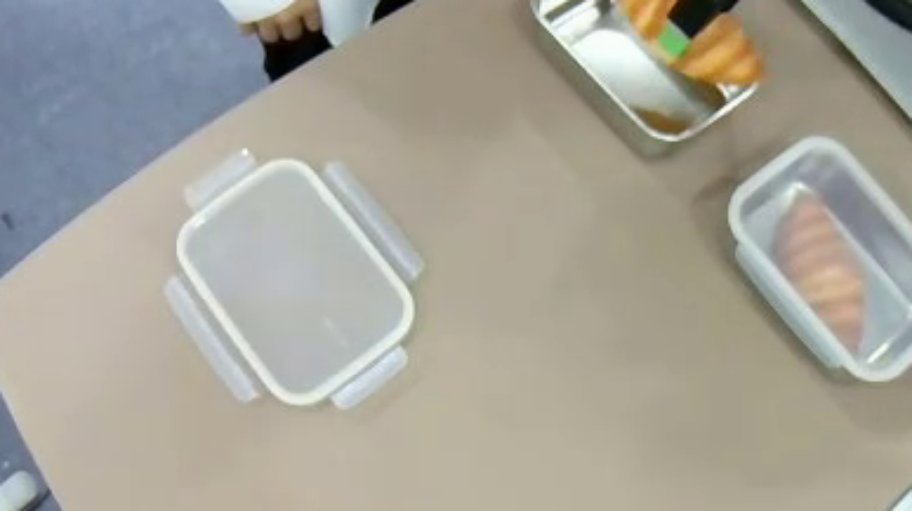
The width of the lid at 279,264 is 0.131 meters.
